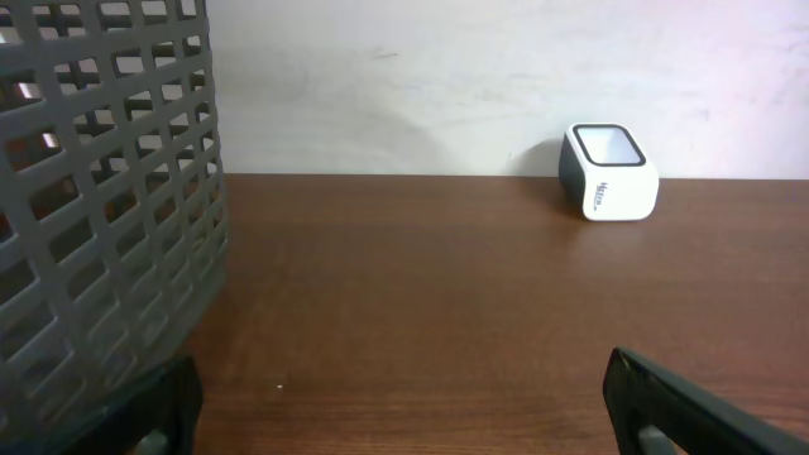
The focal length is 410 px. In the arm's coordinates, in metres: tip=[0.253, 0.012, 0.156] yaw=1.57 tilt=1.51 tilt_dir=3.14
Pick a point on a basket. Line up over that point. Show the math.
Basket: pixel (68, 44)
Going straight down, the gripper lands: below the image
Error right in the image ≈ -0.150 m
Error up in the image ≈ 0.129 m
Image right, in the arm's axes = (cos(yaw), sin(yaw)) = (cos(1.57), sin(1.57)) = (0.001, 1.000)
Image up, in the arm's axes = (-sin(yaw), cos(yaw)) = (-1.000, 0.001)
Move = error right × image right + error up × image up = -0.150 × (0.001, 1.000) + 0.129 × (-1.000, 0.001) = (-0.129, -0.150) m
New position = tip + move = (0.253, 0.012) + (-0.129, -0.150) = (0.124, -0.138) m
Length of the move = √((-0.129)² + (-0.150)²) = 0.198 m
Lined up already (within 0.02 m)? 0.198 ≥ 0.02, so no
